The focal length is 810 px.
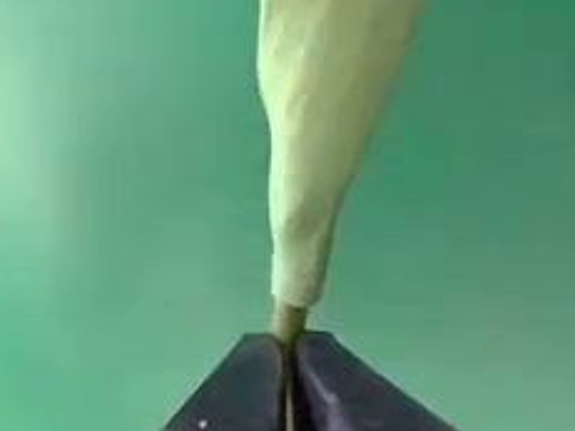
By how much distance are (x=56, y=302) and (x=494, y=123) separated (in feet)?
0.330

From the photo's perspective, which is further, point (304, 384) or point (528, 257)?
point (528, 257)

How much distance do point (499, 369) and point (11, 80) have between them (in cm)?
12.2

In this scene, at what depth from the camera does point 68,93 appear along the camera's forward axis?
167mm

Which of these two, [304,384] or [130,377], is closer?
[304,384]

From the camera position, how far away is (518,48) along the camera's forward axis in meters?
0.167

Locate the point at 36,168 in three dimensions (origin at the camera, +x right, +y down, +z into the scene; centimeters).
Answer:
(-5.4, -1.0, 16.9)

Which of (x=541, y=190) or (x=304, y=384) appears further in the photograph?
(x=541, y=190)

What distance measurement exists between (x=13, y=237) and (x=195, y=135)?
1.81 inches

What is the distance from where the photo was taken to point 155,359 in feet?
0.582

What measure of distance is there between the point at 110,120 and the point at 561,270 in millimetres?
100

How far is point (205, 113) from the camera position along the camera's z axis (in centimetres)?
16.8

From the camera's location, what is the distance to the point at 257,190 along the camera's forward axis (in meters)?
0.172

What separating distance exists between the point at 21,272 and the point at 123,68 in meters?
0.050

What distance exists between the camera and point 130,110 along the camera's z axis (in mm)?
168

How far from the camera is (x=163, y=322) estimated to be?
6.93 inches

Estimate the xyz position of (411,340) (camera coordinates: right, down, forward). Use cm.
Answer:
(2.6, 2.7, 17.8)

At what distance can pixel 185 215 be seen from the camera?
172 millimetres

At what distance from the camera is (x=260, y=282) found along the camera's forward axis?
17.5 cm

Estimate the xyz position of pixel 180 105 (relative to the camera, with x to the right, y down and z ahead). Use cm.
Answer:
(-2.3, -2.3, 16.8)
